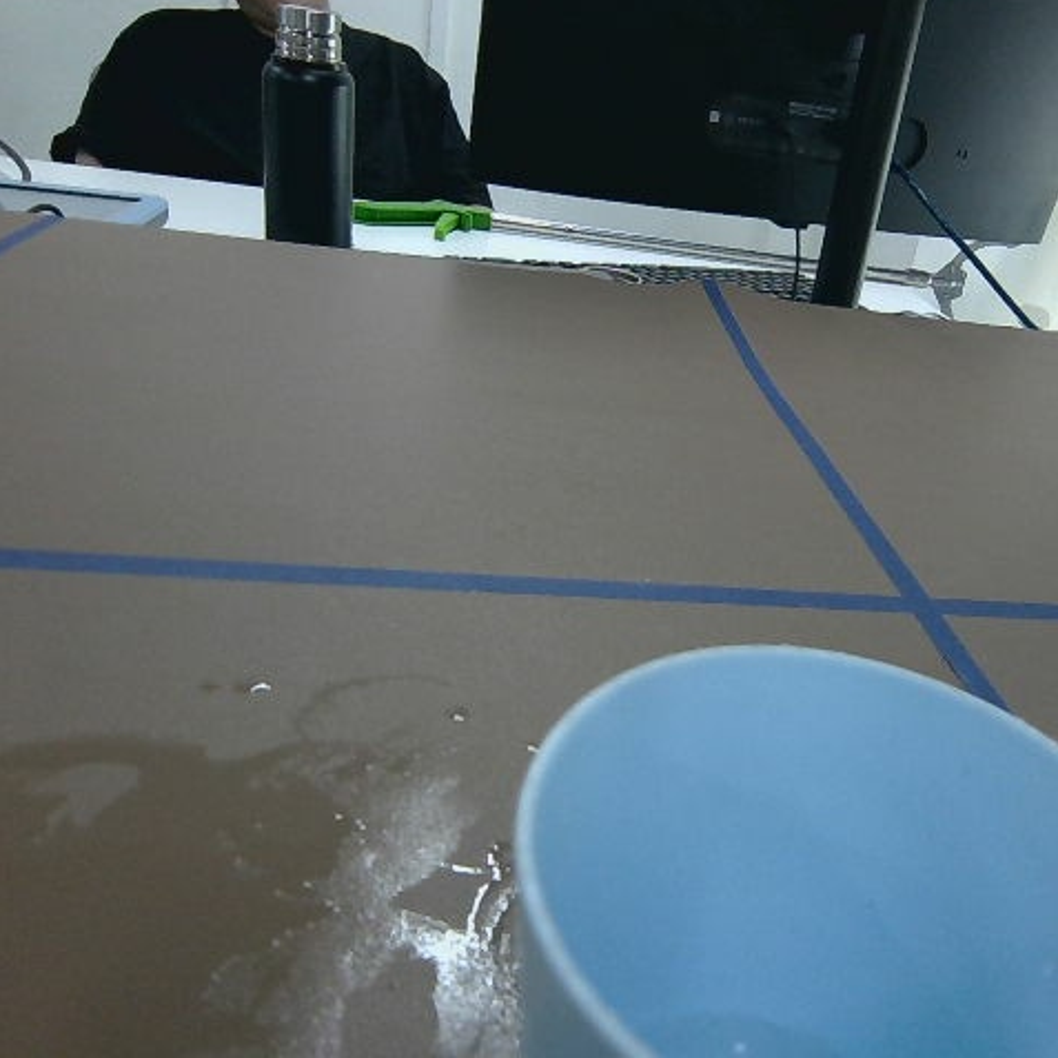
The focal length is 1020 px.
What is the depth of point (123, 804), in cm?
21.2
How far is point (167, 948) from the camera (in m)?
0.184
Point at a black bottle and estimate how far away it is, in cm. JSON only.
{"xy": [307, 87], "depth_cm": 79.2}
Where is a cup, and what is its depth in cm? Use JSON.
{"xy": [795, 852], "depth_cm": 15.8}
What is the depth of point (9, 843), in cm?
19.8
